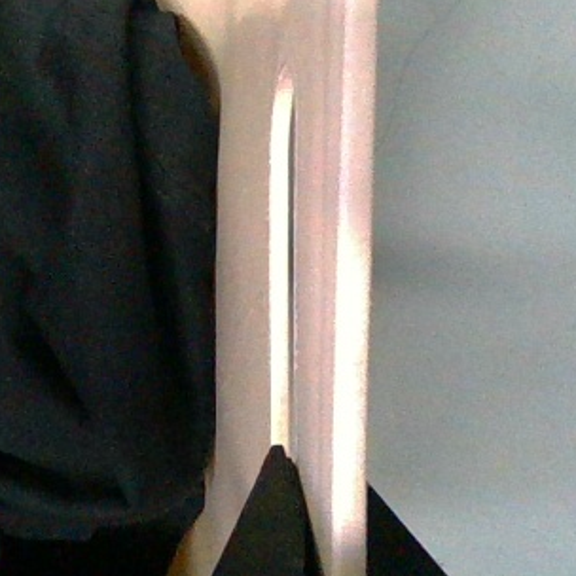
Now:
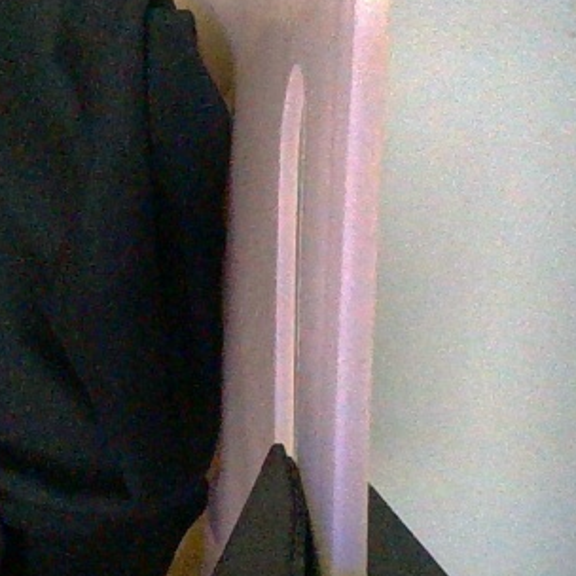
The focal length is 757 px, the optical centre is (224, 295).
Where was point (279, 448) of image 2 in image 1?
on the gripper
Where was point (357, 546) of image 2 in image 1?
on the gripper
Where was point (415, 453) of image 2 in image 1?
[419, 440]
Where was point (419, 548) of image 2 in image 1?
on the gripper
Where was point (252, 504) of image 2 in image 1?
on the gripper
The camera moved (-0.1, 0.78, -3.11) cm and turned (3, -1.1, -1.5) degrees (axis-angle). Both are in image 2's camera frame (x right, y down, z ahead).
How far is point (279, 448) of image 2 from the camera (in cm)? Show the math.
Same point in image 1: it moves with the camera, so can't triangulate
Depth ≈ 9.6 cm
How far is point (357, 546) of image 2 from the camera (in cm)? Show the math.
Same point in image 1: it moves with the camera, so can't triangulate
Depth ≈ 7.6 cm
